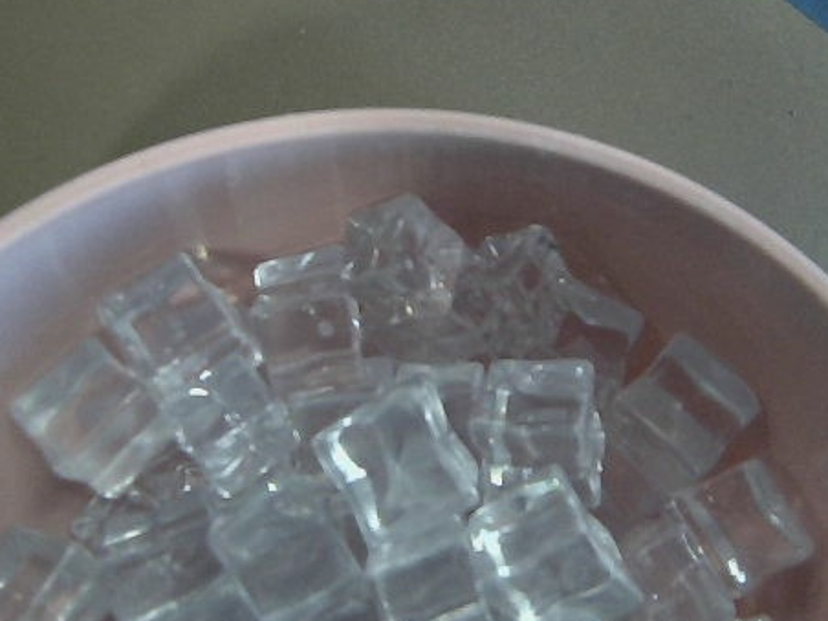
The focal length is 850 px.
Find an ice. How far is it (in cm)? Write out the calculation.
Location: (94, 422)
Edge pixels: (46, 376), (139, 469)
Apparent size = sqrt((139 - 46)^2 + (469 - 376)^2) = 132 px
Real size ≈ 2.6 cm
Depth = focal length * real size / apparent size = 850 * 2.6 / 132 = 16.7 cm
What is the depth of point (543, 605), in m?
0.166
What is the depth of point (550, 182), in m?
0.137
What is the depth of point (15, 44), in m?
0.209
